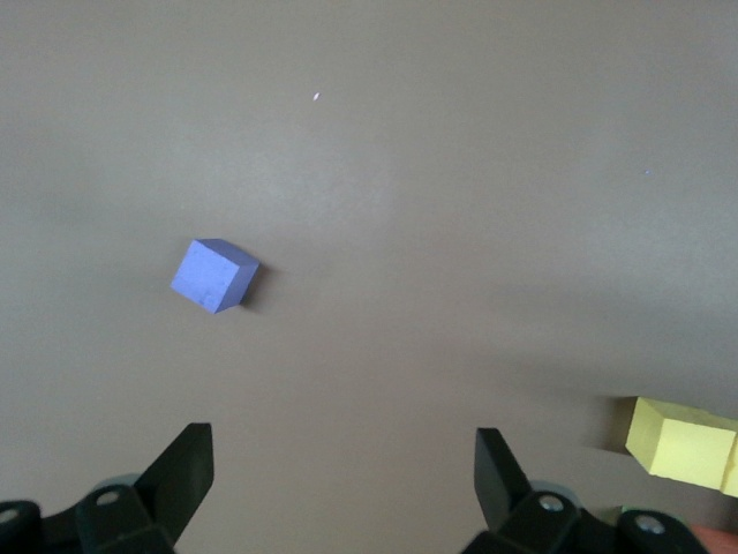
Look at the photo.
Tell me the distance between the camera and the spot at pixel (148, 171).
21.3 in
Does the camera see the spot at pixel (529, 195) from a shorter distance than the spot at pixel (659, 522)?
no
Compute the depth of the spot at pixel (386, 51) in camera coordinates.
19.1 in
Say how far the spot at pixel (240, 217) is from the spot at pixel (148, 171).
5.1 in
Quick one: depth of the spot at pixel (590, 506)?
19.8 in
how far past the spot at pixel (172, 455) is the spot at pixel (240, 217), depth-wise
15.8 in
